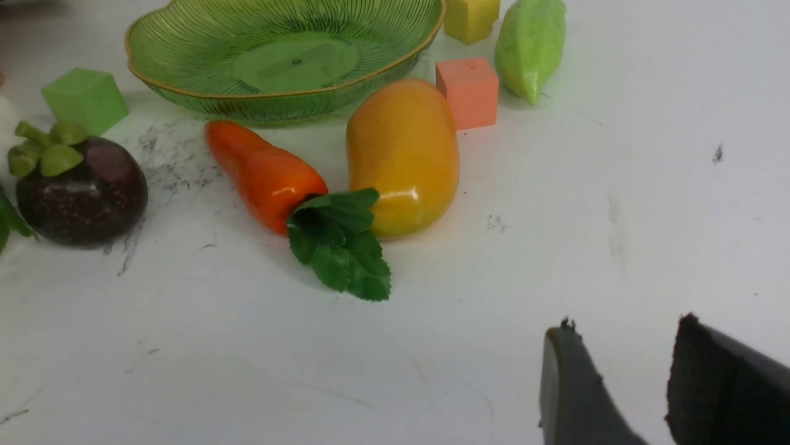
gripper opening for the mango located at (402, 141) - 6 centimeters
